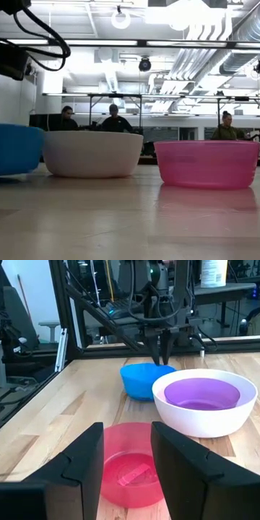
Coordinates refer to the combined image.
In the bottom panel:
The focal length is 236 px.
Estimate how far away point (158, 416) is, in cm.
43.0
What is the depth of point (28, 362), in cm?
92.3
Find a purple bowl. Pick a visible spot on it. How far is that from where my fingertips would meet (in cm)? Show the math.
Where the fingertips would meet: pixel (129, 431), depth ~ 10.9 cm
Purple bowl: pixel (201, 395), depth ~ 44.3 cm
Ahead = object depth - fingertip depth = 44.3 - 10.9 = 33.4 cm
Right of the fingertips ~ 16.9 cm
Down from the fingertips ~ -1.1 cm
Total distance = sqrt(ahead**2 + right**2 + down**2) = sqrt(33.4**2 + 16.9**2 + (-1.1)**2) = 37.4 cm
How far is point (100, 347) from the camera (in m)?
0.843
